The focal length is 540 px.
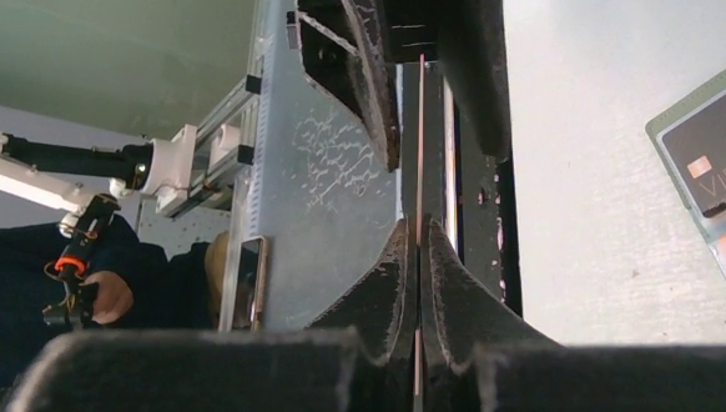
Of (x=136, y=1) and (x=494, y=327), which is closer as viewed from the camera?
(x=494, y=327)

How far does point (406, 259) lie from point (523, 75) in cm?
32.8

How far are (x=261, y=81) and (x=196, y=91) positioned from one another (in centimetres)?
103.7

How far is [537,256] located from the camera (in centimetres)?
36.2

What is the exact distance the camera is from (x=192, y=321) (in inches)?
40.66

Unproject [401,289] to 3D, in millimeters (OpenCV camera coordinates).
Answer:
(7, 15, 97)

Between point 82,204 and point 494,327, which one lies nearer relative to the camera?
point 494,327

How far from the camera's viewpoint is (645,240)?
0.969ft

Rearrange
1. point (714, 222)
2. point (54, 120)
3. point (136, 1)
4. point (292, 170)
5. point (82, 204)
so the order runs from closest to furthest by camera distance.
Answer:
point (714, 222), point (292, 170), point (82, 204), point (136, 1), point (54, 120)

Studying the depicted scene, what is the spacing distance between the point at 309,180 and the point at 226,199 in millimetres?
349

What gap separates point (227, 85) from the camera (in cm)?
179.9

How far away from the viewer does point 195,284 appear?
1.07m

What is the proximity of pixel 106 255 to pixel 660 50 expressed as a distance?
39.26 inches

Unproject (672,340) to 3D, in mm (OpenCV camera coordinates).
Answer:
(166, 72, 274)

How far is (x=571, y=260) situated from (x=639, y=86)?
11.8cm

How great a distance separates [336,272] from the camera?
1.901ft

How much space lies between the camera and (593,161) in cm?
33.4

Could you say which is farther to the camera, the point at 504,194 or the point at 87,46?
the point at 87,46

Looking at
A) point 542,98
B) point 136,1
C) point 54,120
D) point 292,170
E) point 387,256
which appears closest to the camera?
point 387,256

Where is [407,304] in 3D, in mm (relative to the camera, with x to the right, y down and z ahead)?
(8, 16, 91)

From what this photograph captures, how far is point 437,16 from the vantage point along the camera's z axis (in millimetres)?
196

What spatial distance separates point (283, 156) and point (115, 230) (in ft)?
1.61

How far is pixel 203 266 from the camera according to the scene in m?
1.09
